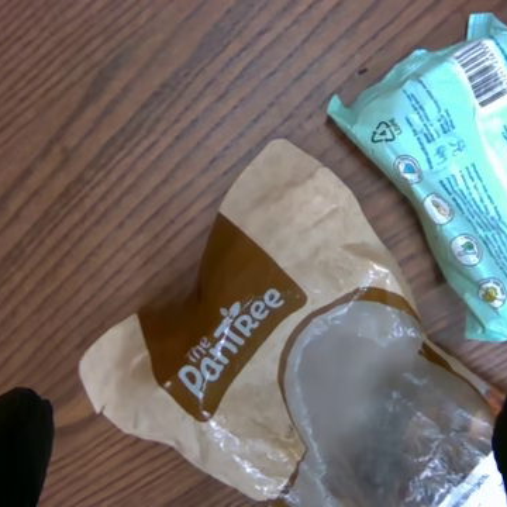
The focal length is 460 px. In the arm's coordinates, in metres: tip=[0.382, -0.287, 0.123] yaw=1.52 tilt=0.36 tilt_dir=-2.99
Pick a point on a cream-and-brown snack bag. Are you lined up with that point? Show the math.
Cream-and-brown snack bag: pixel (282, 375)
Going straight down, the gripper lands at: (280, 314)
Gap right in the image ≈ 0.001 m
Gap up in the image ≈ -0.031 m
Image right, in the arm's axes = (cos(yaw), sin(yaw)) = (cos(1.52), sin(1.52)) = (0.051, 0.999)
Image up, in the arm's axes = (-sin(yaw), cos(yaw)) = (-0.999, 0.051)
Move = gap right * image right + gap up * image up = 0.001 * (0.051, 0.999) + (-0.031) * (-0.999, 0.051) = (0.031, -0.001) m
New position = tip + move = (0.382, -0.287) + (0.031, -0.001) = (0.413, -0.288) m
Distance to move = sqrt(0.031^2 + (-0.001)^2) = 0.031 m
Lined up (within 0.02 m)? 0.031 >= 0.02, so no
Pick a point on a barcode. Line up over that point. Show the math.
Barcode: pixel (479, 62)
Going straight down, the gripper lands at: (280, 314)
Gap right in the image ≈ 0.078 m
Gap up in the image ≈ 0.102 m
Image right, in the arm's axes = (cos(yaw), sin(yaw)) = (cos(1.52), sin(1.52)) = (0.051, 0.999)
Image up, in the arm's axes = (-sin(yaw), cos(yaw)) = (-0.999, 0.051)
Move = gap right * image right + gap up * image up = 0.078 * (0.051, 0.999) + 0.102 * (-0.999, 0.051) = (-0.098, 0.083) m
New position = tip + move = (0.382, -0.287) + (-0.098, 0.083) = (0.284, -0.204) m
Distance to move = sqrt((-0.098)^2 + 0.083^2) = 0.128 m
Already lined up (within 0.02 m)? 0.128 >= 0.02, so no
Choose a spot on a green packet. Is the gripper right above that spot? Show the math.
Green packet: pixel (451, 124)
Going straight down, the gripper lands at: (280, 314)
Gap right in the image ≈ 0.066 m
Gap up in the image ≈ 0.077 m
Image right, in the arm's axes = (cos(yaw), sin(yaw)) = (cos(1.52), sin(1.52)) = (0.051, 0.999)
Image up, in the arm's axes = (-sin(yaw), cos(yaw)) = (-0.999, 0.051)
Move = gap right * image right + gap up * image up = 0.066 * (0.051, 0.999) + 0.077 * (-0.999, 0.051) = (-0.074, 0.070) m
New position = tip + move = (0.382, -0.287) + (-0.074, 0.070) = (0.308, -0.217) m
Distance to move = sqrt((-0.074)^2 + 0.070^2) = 0.102 m
Lined up (within 0.02 m)? 0.102 >= 0.02, so no
